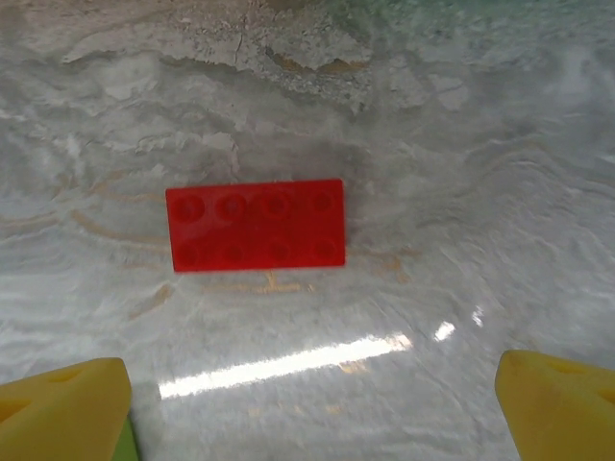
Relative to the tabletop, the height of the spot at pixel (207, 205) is 0.7 in.
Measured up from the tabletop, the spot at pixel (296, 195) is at 0.7 in.
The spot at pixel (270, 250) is 0.7 in above the tabletop.
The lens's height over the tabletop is 6.0 in.
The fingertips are 2.5 in off the tabletop.
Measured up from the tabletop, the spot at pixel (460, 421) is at 0.0 in.
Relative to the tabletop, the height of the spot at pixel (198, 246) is 0.7 in.
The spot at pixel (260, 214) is 0.7 in above the tabletop.
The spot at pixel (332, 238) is 0.7 in above the tabletop.
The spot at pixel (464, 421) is 0.0 in above the tabletop.
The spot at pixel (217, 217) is 0.7 in above the tabletop.
